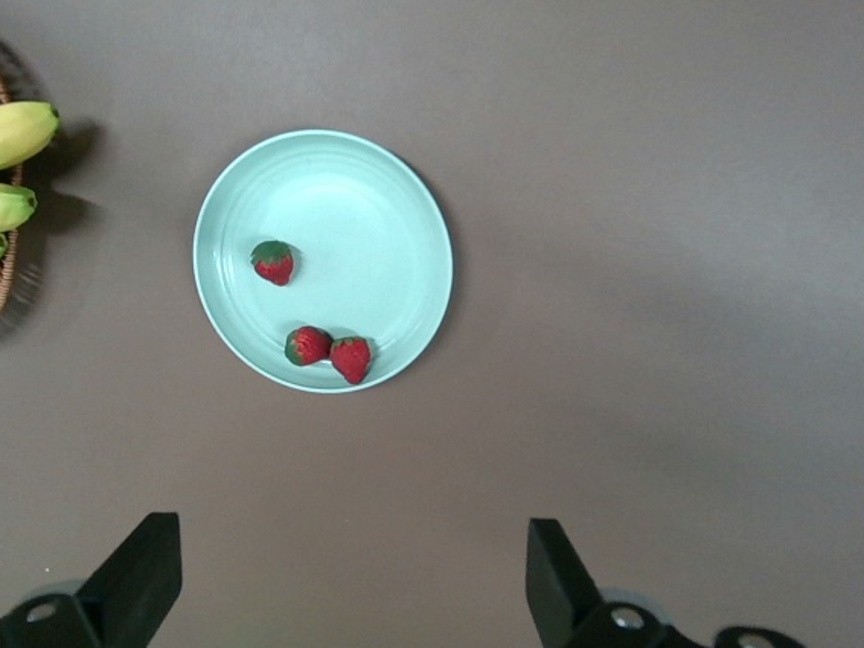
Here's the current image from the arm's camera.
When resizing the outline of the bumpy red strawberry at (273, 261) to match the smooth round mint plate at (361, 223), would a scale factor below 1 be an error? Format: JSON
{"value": "yes"}

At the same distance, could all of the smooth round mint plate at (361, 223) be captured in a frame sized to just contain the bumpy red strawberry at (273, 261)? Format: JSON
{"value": "no"}

